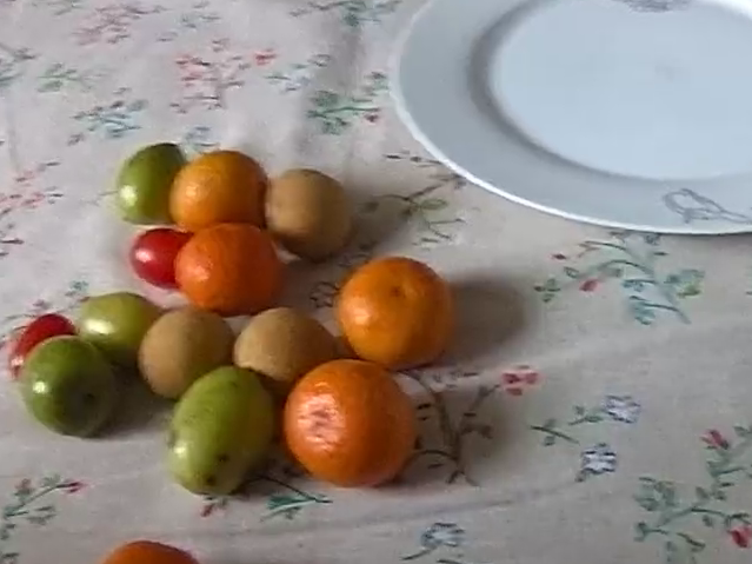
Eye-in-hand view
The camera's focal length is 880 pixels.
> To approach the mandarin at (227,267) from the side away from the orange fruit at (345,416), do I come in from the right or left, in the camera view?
Left.
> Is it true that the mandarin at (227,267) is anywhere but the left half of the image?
No.
